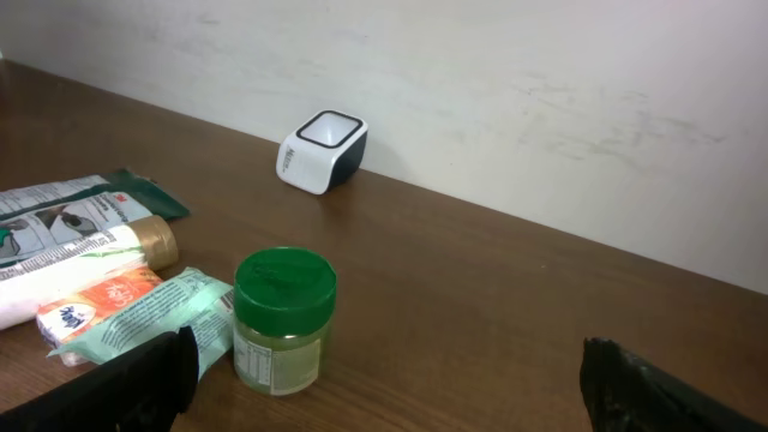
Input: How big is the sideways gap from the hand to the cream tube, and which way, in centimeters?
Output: Left: 22.7 centimeters
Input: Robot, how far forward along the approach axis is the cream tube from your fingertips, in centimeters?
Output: 17.3 centimeters
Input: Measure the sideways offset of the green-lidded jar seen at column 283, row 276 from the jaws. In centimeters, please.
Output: Left: 6.4 centimeters
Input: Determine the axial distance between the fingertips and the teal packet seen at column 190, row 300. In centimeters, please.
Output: 15.7 centimeters
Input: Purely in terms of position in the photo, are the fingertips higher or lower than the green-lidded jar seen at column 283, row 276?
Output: Lower
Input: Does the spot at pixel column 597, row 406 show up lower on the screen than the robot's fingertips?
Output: Yes
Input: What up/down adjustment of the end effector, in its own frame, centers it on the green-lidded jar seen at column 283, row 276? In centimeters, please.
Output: Down: 7.1 centimeters
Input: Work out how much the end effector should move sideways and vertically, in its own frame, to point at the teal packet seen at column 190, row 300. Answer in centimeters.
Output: Left: 13.9 centimeters and down: 10.3 centimeters
